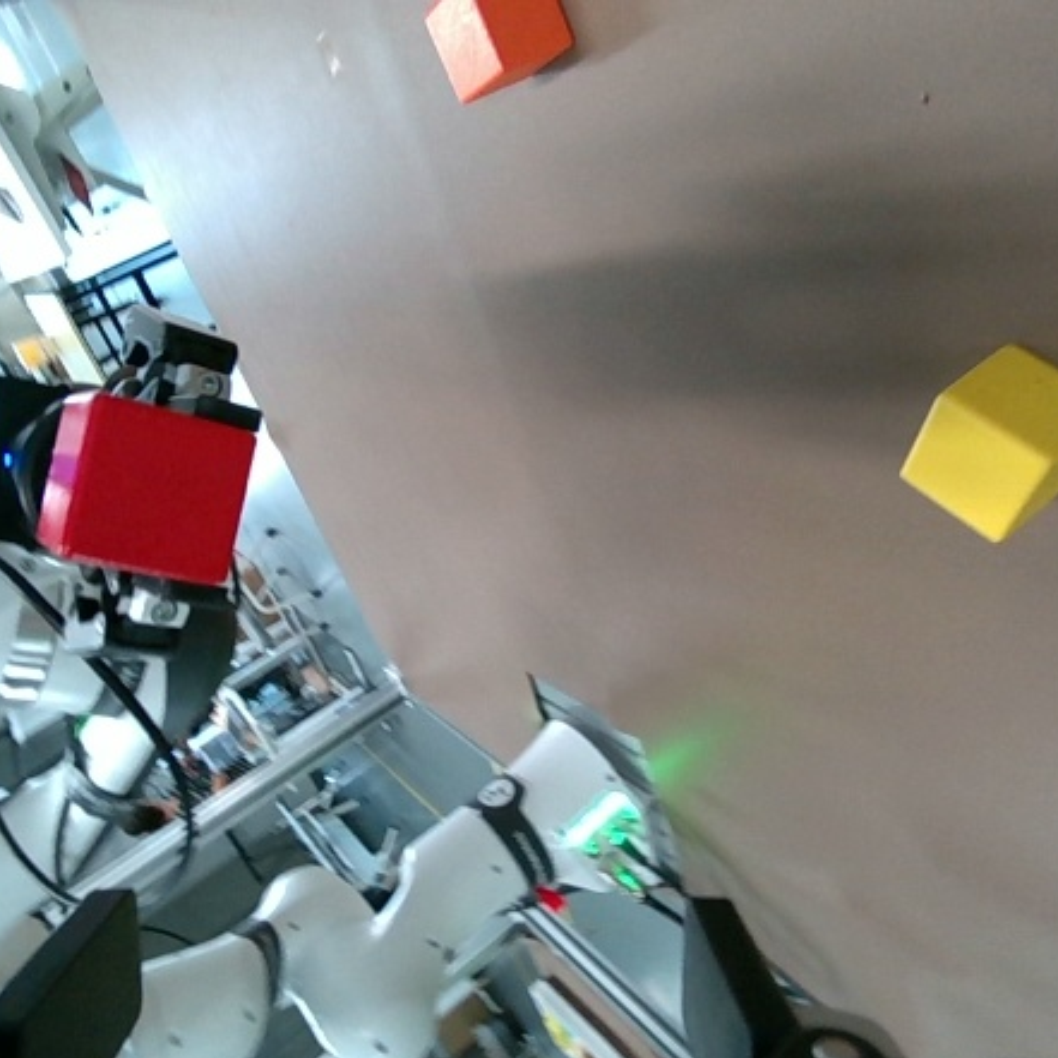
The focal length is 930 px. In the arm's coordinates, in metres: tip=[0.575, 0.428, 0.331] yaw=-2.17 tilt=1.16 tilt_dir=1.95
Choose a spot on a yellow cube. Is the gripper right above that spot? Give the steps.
Yellow cube: pixel (1006, 437)
Where the gripper would land: right of the image
Gap right in the image ~ -0.025 m
Gap up in the image ~ -0.090 m
Image right, in the arm's axes = (cos(yaw), sin(yaw)) = (cos(-2.17), sin(-2.17)) = (-0.564, -0.826)
Image up, in the arm's axes = (-sin(yaw), cos(yaw)) = (0.826, -0.564)
Move = gap right * image right + gap up * image up = -0.025 * (-0.564, -0.826) + (-0.090) * (0.826, -0.564) = (-0.060, 0.071) m
Target = tip + move = (0.575, 0.428) + (-0.060, 0.071) = (0.515, 0.499) m
Distance to move = sqrt((-0.060)**2 + 0.071**2) = 0.093 m
Lined up (within 0.02 m)? 0.093 >= 0.02, so no
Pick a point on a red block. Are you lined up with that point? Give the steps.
Red block: pixel (149, 488)
Where the gripper would land: right of the image
Gap right in the image ~ -0.178 m
Gap up in the image ~ -0.065 m
Image right, in the arm's axes = (cos(yaw), sin(yaw)) = (cos(-2.17), sin(-2.17)) = (-0.564, -0.826)
Image up, in the arm's axes = (-sin(yaw), cos(yaw)) = (0.826, -0.564)
Move = gap right * image right + gap up * image up = -0.178 * (-0.564, -0.826) + (-0.065) * (0.826, -0.564) = (0.047, 0.184) m
Target = tip + move = (0.575, 0.428) + (0.047, 0.184) = (0.622, 0.612) m
Distance to move = sqrt(0.047**2 + 0.184**2) = 0.190 m
Lined up (within 0.02 m)? 0.190 >= 0.02, so no
